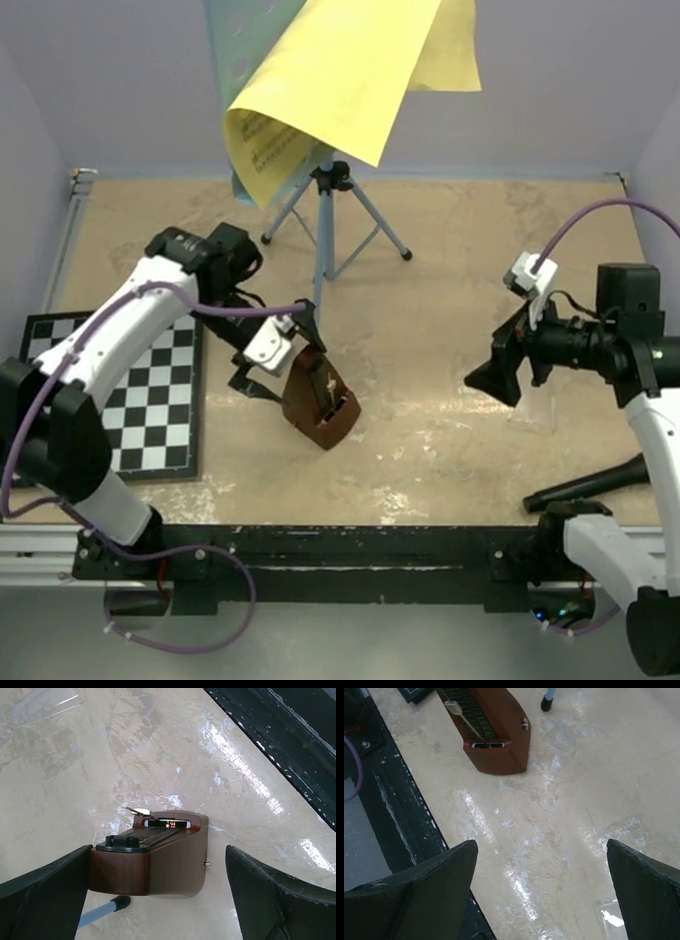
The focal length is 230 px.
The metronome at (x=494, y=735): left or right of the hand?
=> left
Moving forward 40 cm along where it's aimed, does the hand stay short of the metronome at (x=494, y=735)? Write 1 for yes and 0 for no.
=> 0
